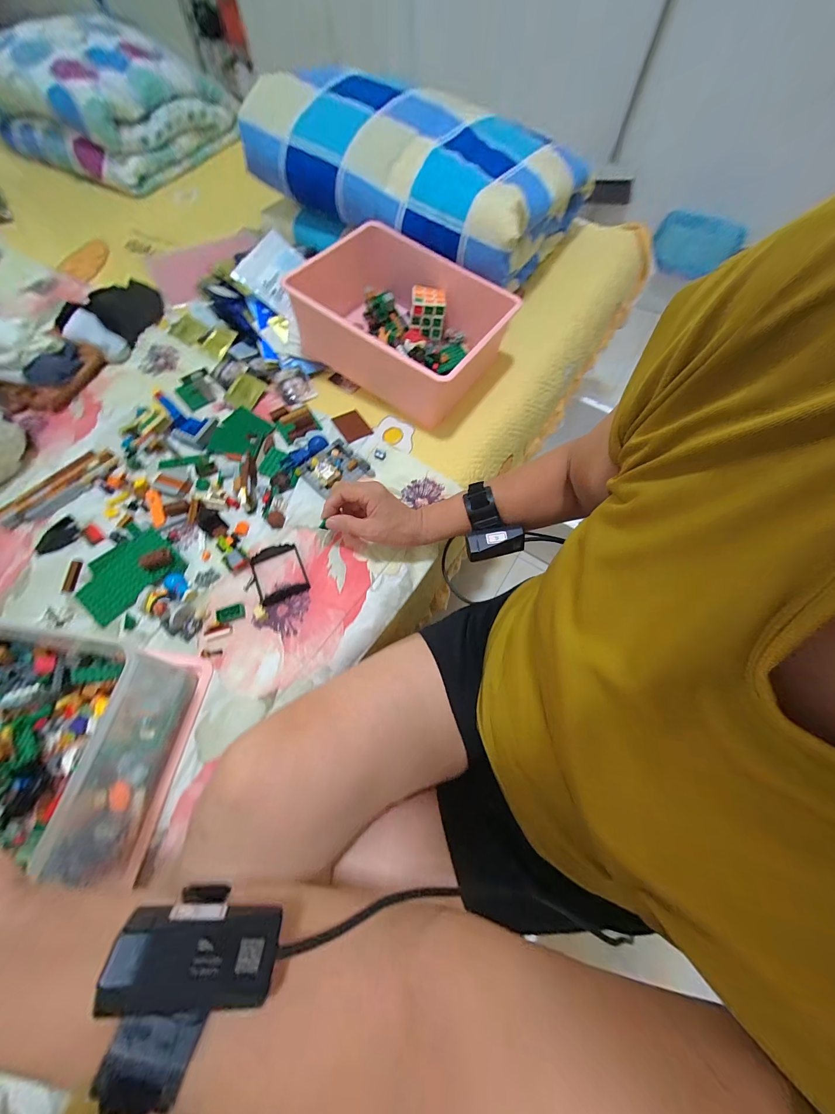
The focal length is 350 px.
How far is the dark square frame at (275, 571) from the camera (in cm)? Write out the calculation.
Edge pixels: (269, 546), (287, 600)
True size ≈ 7.5 cm
Size in pixels = √((287 - 269)² + (600 - 546)²) = 57 px
Distance = focal length · true size / size in pixels = 350 · 7.5 / 57 = 46.1 cm
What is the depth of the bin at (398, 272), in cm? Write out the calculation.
Edge pixels: (291, 272), (483, 375)
True size ≈ 36.0 cm
Size in pixels = √((483 - 291)² + (375 - 272)²) = 218 px
Distance = focal length · true size / size in pixels = 350 · 36.0 / 218 = 57.8 cm
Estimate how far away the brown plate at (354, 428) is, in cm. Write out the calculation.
Edge pixels: (343, 413), (361, 438)
True size ≈ 5.1 cm
Size in pixels = √((361 - 343)² + (438 - 413)²) = 31 px
Distance = focal length · true size / size in pixels = 350 · 5.1 / 31 = 57.6 cm
